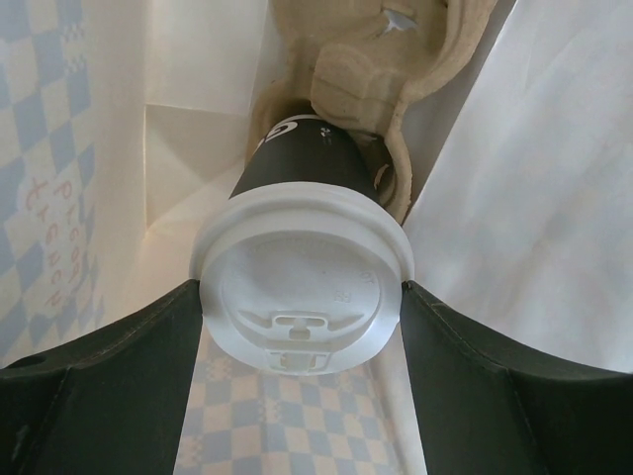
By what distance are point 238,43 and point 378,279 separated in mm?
167

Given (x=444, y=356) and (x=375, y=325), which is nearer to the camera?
(x=444, y=356)

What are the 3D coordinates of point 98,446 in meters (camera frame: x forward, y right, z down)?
(0.075, -0.043, 0.040)

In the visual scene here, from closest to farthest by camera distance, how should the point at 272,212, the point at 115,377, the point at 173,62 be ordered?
the point at 115,377
the point at 272,212
the point at 173,62

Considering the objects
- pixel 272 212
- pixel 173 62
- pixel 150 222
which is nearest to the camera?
pixel 272 212

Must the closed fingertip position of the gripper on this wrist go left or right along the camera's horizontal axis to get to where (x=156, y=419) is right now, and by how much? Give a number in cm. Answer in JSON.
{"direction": "left", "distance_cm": 3.7}

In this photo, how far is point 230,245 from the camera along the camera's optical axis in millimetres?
123

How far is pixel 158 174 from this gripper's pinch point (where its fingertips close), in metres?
0.164

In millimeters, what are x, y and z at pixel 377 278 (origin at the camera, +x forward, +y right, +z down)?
(129, 19, 12)

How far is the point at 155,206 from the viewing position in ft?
0.890

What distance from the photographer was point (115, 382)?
0.081 metres

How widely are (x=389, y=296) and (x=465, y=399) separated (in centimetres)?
5.2

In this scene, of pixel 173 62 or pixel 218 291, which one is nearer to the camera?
pixel 218 291

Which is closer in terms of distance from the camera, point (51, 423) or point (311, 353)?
point (51, 423)

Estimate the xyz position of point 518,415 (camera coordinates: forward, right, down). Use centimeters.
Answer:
(6.1, 3.2, 2.8)

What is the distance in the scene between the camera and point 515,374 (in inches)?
2.50

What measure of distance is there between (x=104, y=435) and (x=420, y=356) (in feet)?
0.277

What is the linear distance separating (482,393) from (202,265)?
0.094 metres

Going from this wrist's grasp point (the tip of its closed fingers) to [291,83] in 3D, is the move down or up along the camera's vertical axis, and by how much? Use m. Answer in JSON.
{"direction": "up", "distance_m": 0.106}

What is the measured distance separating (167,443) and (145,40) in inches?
8.05

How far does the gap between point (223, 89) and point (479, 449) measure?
0.742ft

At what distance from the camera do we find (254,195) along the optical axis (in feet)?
0.415

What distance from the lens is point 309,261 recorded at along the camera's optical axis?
0.126m

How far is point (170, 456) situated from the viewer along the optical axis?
0.111m

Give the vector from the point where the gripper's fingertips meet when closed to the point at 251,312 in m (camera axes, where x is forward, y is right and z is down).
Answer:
(-0.012, -0.017, 0.006)

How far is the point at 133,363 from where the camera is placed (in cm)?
8.9

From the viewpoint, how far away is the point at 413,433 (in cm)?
25.5
